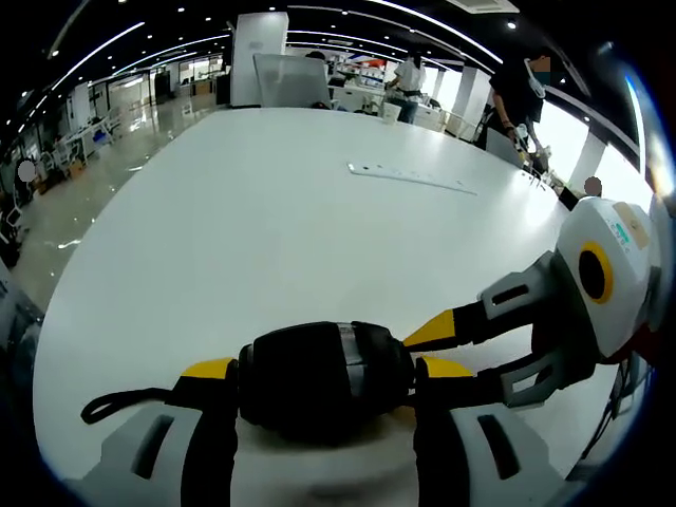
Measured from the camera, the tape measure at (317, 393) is 0.066 m away.
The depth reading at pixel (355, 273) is 0.227 m.
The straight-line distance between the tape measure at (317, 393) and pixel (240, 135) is 0.614 m.
